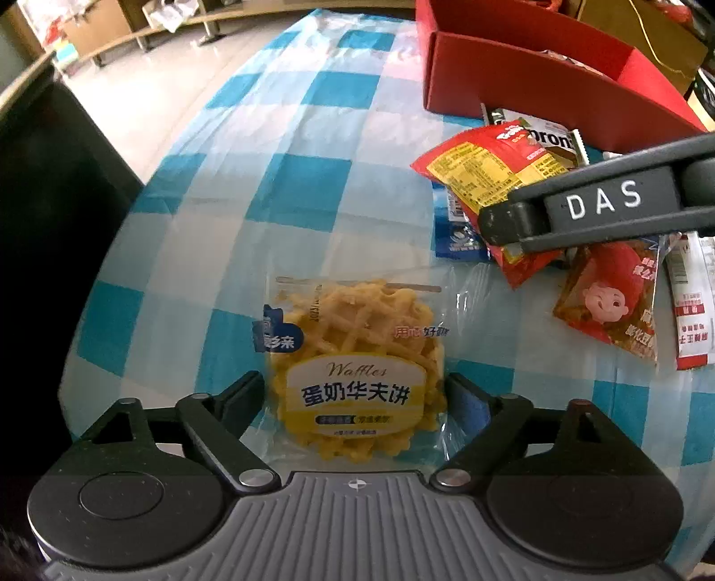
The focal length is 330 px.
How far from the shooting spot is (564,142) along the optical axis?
18.7cm

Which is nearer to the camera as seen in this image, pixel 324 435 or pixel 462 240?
pixel 324 435

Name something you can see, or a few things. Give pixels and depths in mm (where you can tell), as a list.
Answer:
- yellow waffle pack (357, 362): 116 mm
- red cartoon pack (612, 294): 141 mm
- red-white sachet (690, 308)
- blue-checked tablecloth (286, 188): 198 mm
- black chair (53, 201)

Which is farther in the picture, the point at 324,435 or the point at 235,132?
the point at 235,132

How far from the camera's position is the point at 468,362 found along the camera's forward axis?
0.160 meters

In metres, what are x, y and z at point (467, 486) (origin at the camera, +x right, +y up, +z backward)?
(0.023, -0.037, -0.058)

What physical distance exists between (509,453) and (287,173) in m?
0.196

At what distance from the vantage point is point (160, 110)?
0.693m

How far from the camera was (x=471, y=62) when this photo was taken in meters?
0.170

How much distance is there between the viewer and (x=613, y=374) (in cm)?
15.1

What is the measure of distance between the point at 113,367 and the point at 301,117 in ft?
0.717

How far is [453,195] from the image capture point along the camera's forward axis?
0.582ft

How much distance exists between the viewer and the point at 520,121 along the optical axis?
193 millimetres

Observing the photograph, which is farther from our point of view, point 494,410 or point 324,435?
point 324,435

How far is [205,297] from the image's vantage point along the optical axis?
177 mm

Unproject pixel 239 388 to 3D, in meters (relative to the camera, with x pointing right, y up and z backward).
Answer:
(-0.043, -0.032, -0.115)

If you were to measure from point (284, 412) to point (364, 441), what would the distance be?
0.033 metres

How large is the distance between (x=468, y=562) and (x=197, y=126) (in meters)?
0.306
